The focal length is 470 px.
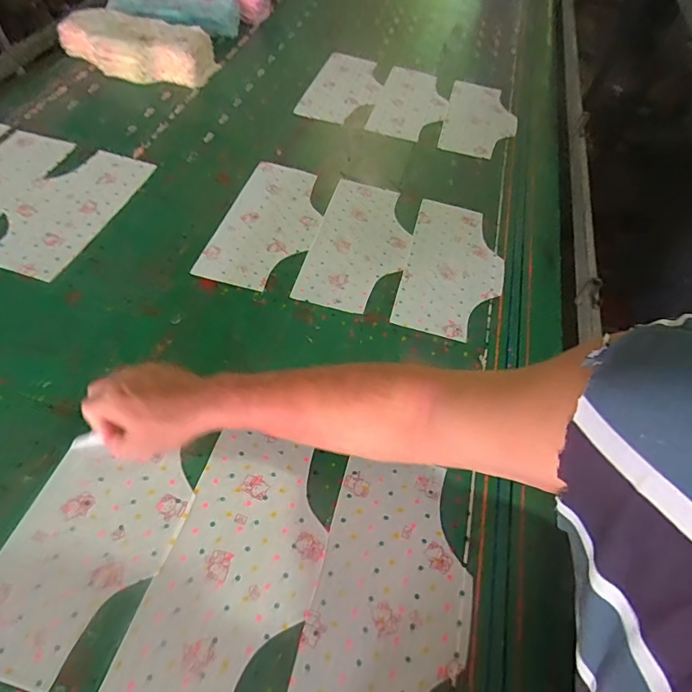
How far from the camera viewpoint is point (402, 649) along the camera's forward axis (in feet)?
1.556

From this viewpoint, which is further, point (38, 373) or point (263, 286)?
point (263, 286)

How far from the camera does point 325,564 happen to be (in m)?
0.516

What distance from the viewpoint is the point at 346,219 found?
0.859 meters

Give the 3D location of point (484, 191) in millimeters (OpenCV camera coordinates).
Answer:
(296, -330, 996)

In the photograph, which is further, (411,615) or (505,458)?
(411,615)

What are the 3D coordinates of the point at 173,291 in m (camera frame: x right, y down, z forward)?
(-0.268, -0.084, 0.729)

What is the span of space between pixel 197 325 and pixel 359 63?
3.024 ft

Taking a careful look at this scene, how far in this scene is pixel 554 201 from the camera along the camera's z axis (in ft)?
3.355

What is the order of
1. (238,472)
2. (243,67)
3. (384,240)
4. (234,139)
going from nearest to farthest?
1. (238,472)
2. (384,240)
3. (234,139)
4. (243,67)

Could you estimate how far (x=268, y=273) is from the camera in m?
0.766

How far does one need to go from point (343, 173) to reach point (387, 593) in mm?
767

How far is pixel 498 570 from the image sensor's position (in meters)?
0.522

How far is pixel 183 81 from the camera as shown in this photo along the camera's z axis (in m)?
1.103

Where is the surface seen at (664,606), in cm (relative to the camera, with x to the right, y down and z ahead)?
(17.5, 14.3, 25.5)

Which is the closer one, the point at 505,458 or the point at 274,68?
the point at 505,458

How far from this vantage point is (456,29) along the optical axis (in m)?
1.464

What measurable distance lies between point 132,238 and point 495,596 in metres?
0.739

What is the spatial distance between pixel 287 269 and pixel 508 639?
0.588 m

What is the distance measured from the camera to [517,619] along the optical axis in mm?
492

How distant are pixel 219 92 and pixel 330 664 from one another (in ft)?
3.614

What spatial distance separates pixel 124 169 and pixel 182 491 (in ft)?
2.139

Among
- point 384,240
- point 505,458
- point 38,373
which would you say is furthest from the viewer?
point 384,240
